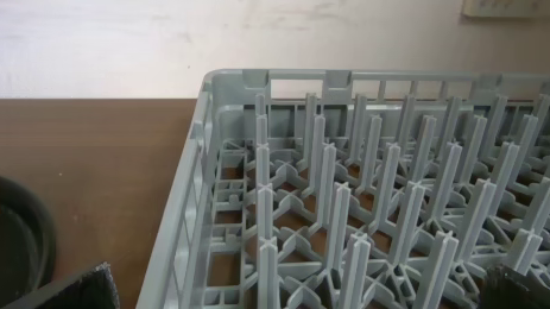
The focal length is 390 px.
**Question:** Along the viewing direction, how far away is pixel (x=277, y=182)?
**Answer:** 0.411 meters

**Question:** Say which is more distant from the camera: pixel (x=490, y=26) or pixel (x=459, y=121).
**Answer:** pixel (x=490, y=26)

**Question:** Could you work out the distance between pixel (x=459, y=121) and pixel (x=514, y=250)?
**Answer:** 0.207 meters

